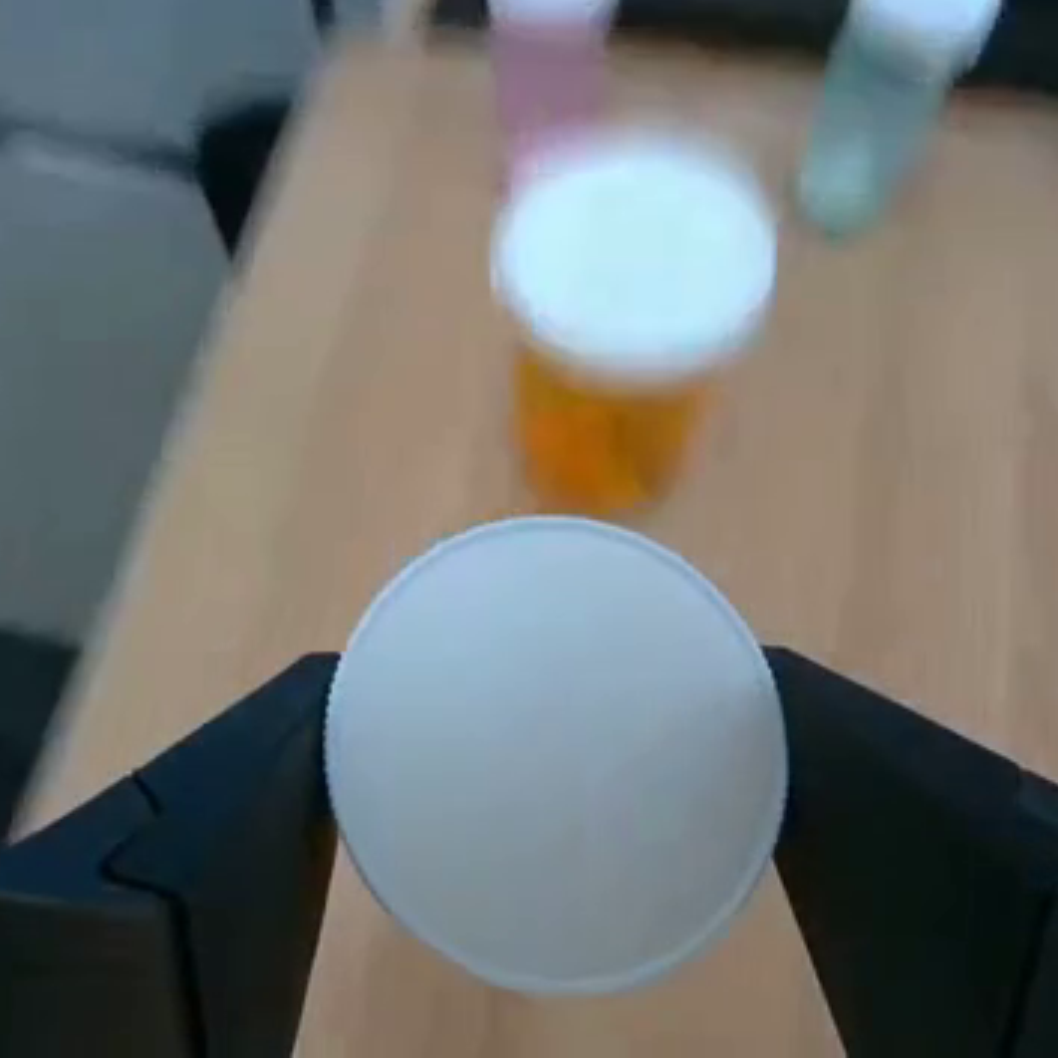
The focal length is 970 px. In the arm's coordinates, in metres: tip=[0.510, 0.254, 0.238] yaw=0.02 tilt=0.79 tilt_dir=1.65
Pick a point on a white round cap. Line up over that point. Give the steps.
White round cap: at (557, 748)
Going straight down, the gripper lands at: (541, 698)
Gap right in the image ≈ 0.001 m
Gap up in the image ≈ -0.009 m
Image right, in the arm's axes = (cos(yaw), sin(yaw)) = (cos(0.02), sin(0.02)) = (1.000, 0.020)
Image up, in the arm's axes = (-sin(yaw), cos(yaw)) = (-0.020, 1.000)
Move = gap right * image right + gap up * image up = 0.001 * (1.000, 0.020) + (-0.009) * (-0.020, 1.000) = (0.001, -0.009) m
Goal = tip + move = (0.510, 0.254) + (0.001, -0.009) = (0.511, 0.245) m
Length of the move = sqrt(0.001^2 + (-0.009)^2) = 0.009 m
Lined up already (within 0.02 m)? 0.009 < 0.02, so yes
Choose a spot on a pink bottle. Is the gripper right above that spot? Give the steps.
Pink bottle: at (548, 55)
Going straight down, the gripper lands at: (541, 698)
Gap right in the image ≈ 0.008 m
Gap up in the image ≈ 0.141 m
Image right, in the arm's axes = (cos(yaw), sin(yaw)) = (cos(0.02), sin(0.02)) = (1.000, 0.020)
Image up, in the arm's axes = (-sin(yaw), cos(yaw)) = (-0.020, 1.000)
Move = gap right * image right + gap up * image up = 0.008 * (1.000, 0.020) + 0.141 * (-0.020, 1.000) = (0.005, 0.141) m
Goal = tip + move = (0.510, 0.254) + (0.005, 0.141) = (0.515, 0.395) m
Length of the move = sqrt(0.005^2 + 0.141^2) = 0.141 m
Lined up (within 0.02 m)? 0.141 >= 0.02, so no
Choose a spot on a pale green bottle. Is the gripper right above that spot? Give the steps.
Pale green bottle: at (880, 91)
Going straight down, the gripper lands at: (541, 698)
Gap right in the image ≈ 0.076 m
Gap up in the image ≈ 0.137 m
Image right, in the arm's axes = (cos(yaw), sin(yaw)) = (cos(0.02), sin(0.02)) = (1.000, 0.020)
Image up, in the arm's axes = (-sin(yaw), cos(yaw)) = (-0.020, 1.000)
Move = gap right * image right + gap up * image up = 0.076 * (1.000, 0.020) + 0.137 * (-0.020, 1.000) = (0.073, 0.139) m
Goal = tip + move = (0.510, 0.254) + (0.073, 0.139) = (0.583, 0.393) m
Length of the move = sqrt(0.073^2 + 0.139^2) = 0.157 m
Lined up (within 0.02 m)? 0.157 >= 0.02, so no
